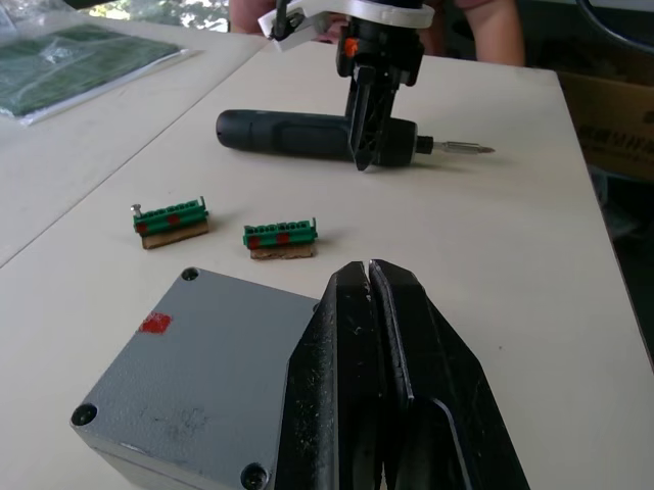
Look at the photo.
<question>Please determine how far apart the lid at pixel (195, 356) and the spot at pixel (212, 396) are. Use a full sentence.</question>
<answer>As the crow flies, the lid at pixel (195, 356) to the spot at pixel (212, 396) is 18mm.</answer>
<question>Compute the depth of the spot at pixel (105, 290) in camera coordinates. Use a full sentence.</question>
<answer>The camera is separated from the spot at pixel (105, 290) by 242mm.</answer>
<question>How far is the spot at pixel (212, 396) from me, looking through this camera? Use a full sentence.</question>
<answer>The spot at pixel (212, 396) has a depth from the camera of 140mm.</answer>
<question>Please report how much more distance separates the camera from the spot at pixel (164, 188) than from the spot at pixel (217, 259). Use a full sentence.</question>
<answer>From the camera, the spot at pixel (164, 188) is more distant than the spot at pixel (217, 259) by 54mm.</answer>
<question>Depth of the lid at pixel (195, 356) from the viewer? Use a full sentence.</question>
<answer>Measured from the camera, the lid at pixel (195, 356) is 152mm away.</answer>
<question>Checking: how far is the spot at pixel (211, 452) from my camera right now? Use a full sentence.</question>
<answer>The spot at pixel (211, 452) appears at a camera distance of 127mm.</answer>
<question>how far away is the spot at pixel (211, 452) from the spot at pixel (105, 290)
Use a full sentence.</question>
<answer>From the spot at pixel (105, 290) to the spot at pixel (211, 452) it is 156mm.</answer>
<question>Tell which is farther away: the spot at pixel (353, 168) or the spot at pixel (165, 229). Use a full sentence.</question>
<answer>Of the spot at pixel (353, 168) and the spot at pixel (165, 229), the camera is farther from the spot at pixel (353, 168).</answer>
